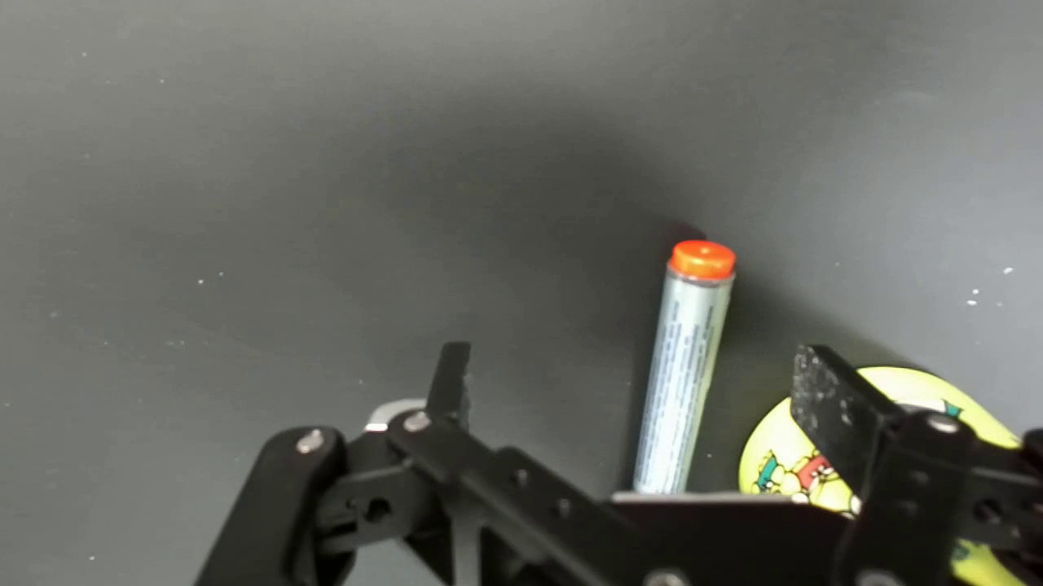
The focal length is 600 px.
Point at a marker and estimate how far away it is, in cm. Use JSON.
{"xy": [701, 267], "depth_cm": 16.7}
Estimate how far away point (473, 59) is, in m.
0.16
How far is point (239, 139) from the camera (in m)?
0.17
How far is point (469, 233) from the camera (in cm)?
18.3
